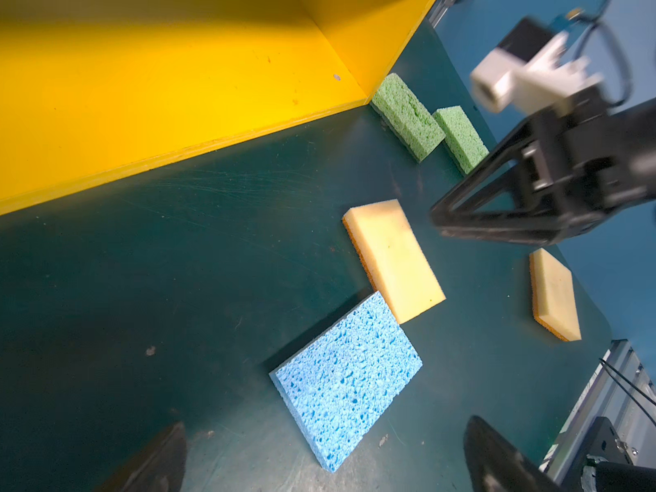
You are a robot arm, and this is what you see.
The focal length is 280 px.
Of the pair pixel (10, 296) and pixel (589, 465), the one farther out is pixel (589, 465).
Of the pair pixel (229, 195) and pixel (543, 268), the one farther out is pixel (543, 268).
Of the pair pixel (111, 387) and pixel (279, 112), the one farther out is pixel (279, 112).
